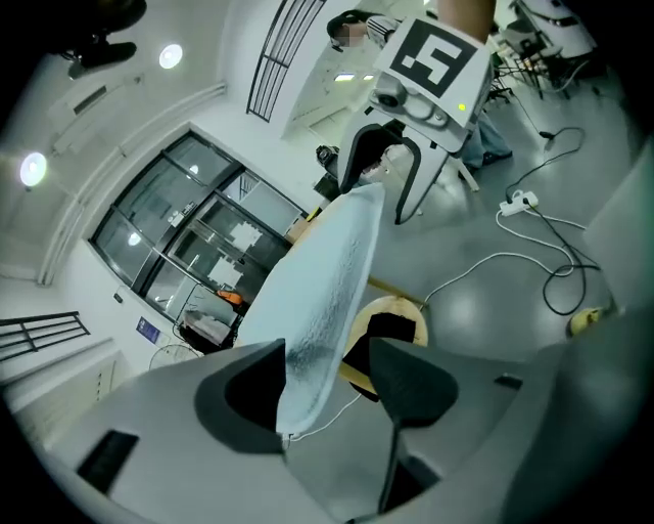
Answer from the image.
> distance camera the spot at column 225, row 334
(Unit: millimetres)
Approx. 2184 mm
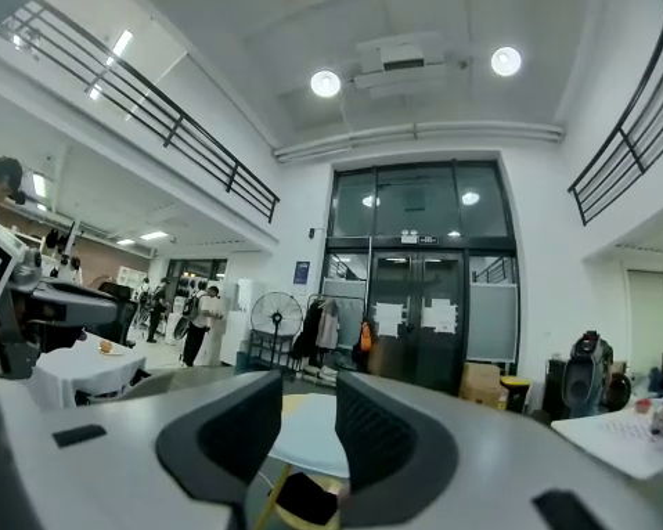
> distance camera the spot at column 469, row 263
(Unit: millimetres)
Approx. 3262 mm
